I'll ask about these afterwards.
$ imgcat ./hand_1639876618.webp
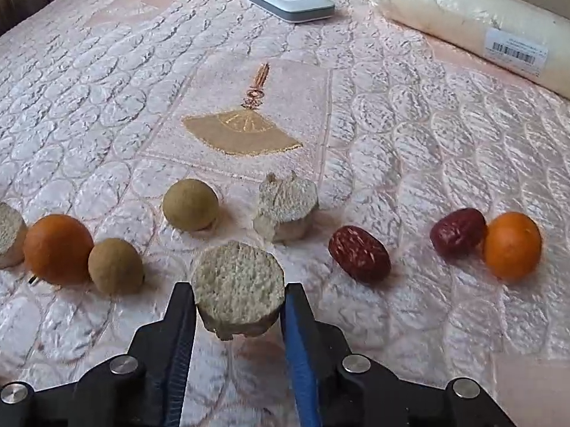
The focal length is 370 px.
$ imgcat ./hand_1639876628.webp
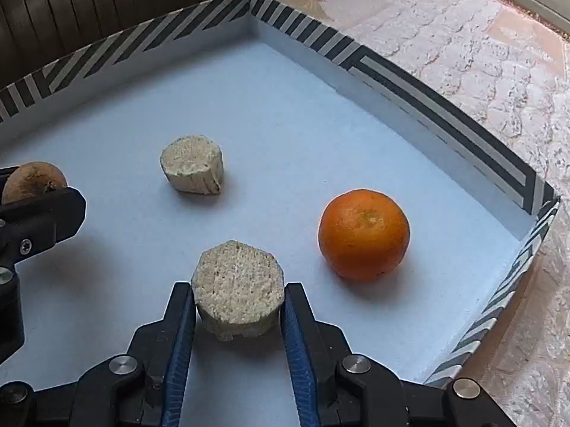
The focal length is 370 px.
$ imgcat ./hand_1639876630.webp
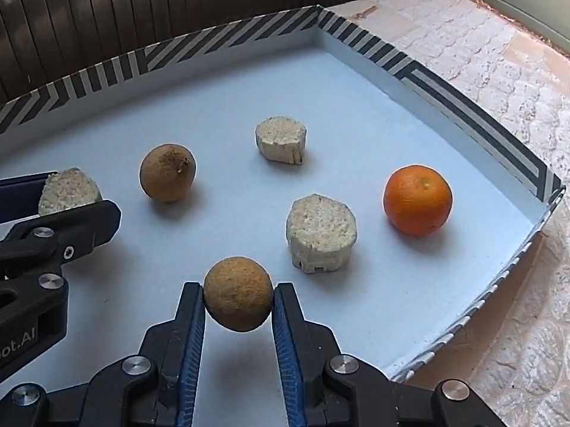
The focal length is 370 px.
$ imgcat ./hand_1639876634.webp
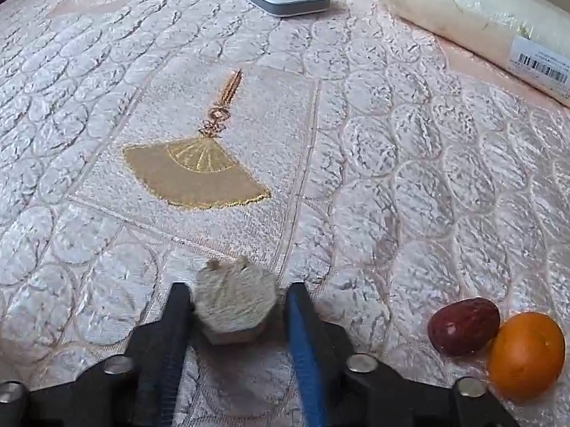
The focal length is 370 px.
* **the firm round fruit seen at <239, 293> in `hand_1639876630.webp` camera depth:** 0.11 m
